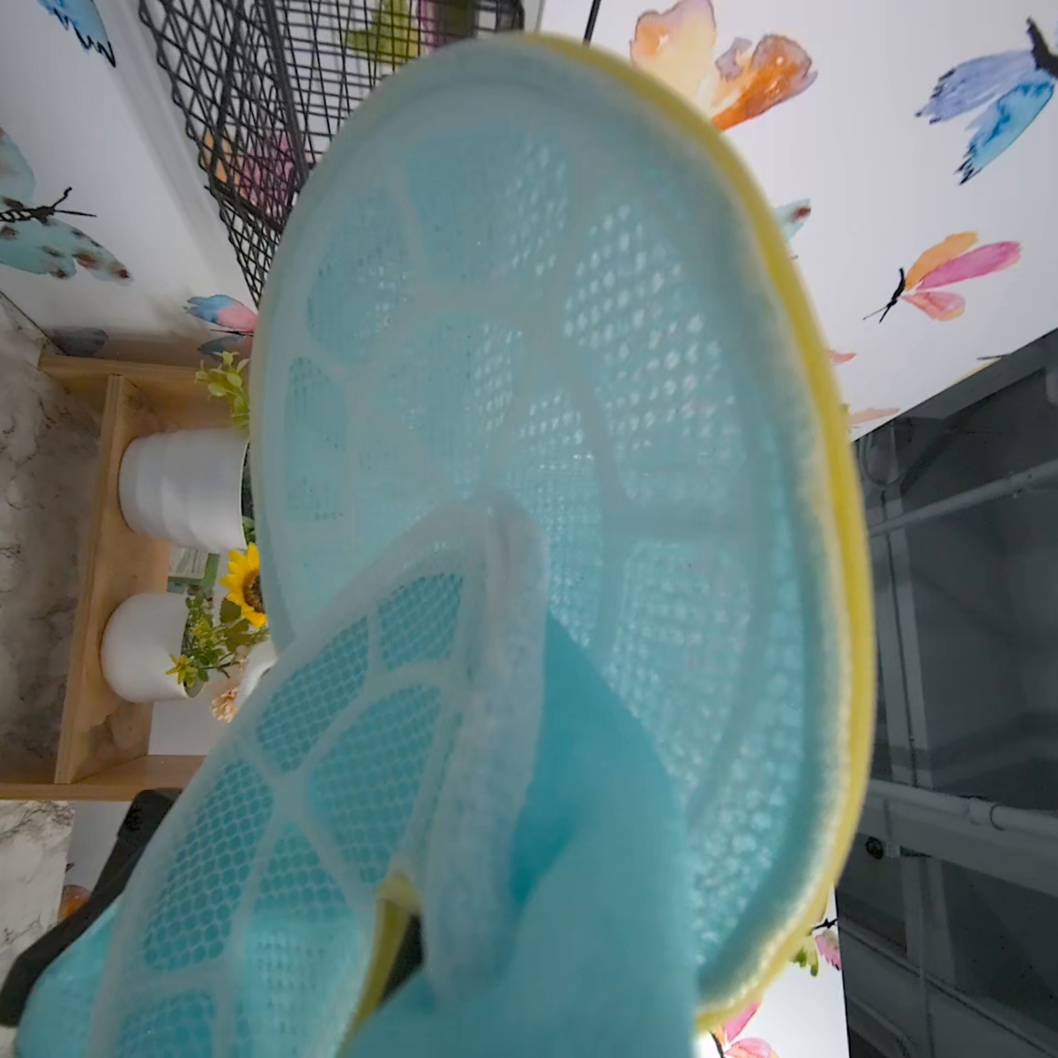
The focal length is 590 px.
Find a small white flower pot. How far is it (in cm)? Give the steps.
Position in the image: (182, 472)
Opposite edges: (181, 544), (183, 431)
Span in pixels = sqrt((183 - 181)^2 + (544 - 431)^2) = 113 px
Real span ≈ 10.1 cm
Distance = focal length * real span / span in pixels = 590 * 10.1 / 113 = 52.7 cm
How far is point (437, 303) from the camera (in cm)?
12.9
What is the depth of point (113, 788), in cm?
51.5
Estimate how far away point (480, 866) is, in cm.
6.6
